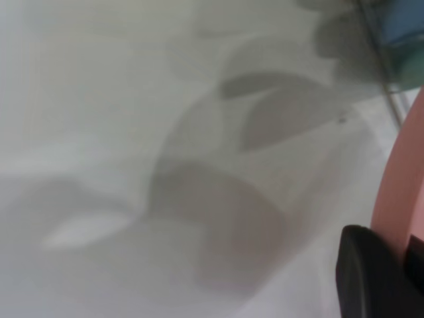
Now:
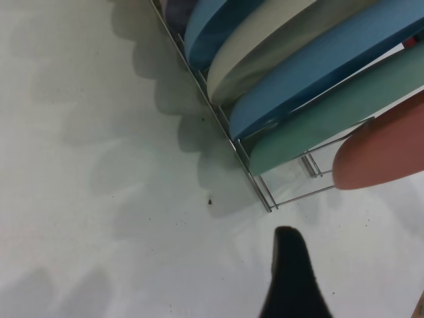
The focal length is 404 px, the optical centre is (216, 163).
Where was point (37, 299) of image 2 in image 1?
[159, 218]
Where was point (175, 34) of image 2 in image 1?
out of view
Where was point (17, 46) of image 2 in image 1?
out of view
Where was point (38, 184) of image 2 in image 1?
[157, 93]
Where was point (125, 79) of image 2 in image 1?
out of view
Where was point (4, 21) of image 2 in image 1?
out of view
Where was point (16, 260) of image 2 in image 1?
[138, 175]
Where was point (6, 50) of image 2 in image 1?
out of view
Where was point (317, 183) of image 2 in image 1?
out of view
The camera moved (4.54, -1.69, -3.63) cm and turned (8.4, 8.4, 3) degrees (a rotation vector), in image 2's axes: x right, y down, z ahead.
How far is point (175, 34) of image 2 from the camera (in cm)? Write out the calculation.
Same point in image 1: out of view, so can't triangulate
Depth: about 34.5 cm
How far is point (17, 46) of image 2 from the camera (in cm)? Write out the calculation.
Same point in image 1: out of view, so can't triangulate
Depth: about 27.4 cm
